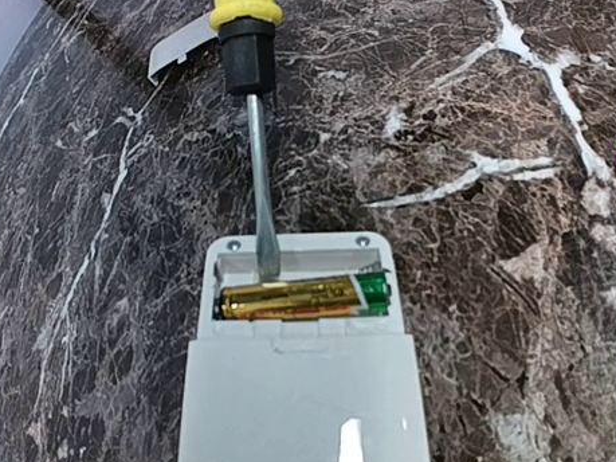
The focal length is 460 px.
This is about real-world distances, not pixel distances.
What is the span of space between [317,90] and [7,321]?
0.239 metres

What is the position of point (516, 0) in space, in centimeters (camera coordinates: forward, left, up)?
(18.5, -9.8, 11.0)

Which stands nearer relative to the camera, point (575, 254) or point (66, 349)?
point (575, 254)

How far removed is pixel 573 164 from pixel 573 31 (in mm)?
70

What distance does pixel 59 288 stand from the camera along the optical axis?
238 mm

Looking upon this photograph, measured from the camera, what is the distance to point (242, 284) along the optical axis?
0.124 metres

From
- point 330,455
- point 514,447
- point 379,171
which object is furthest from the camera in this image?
point 379,171

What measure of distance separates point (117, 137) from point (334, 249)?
20.8 cm

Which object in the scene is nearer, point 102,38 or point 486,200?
point 486,200

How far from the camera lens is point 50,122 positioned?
345 mm

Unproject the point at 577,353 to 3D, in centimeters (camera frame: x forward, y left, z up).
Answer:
(11.8, -8.1, -3.5)

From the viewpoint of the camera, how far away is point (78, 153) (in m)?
0.292

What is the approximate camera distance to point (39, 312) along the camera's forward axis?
0.237 metres

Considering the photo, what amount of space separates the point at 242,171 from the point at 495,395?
14.3cm

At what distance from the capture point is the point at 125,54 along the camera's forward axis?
32.9 centimetres

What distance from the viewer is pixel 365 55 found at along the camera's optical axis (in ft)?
0.684

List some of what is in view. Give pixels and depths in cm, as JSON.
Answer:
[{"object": "small white cover", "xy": [180, 47], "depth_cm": 27.1}, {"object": "white remote control", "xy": [302, 437], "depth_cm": 9.0}]

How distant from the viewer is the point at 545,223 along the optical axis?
0.139 m
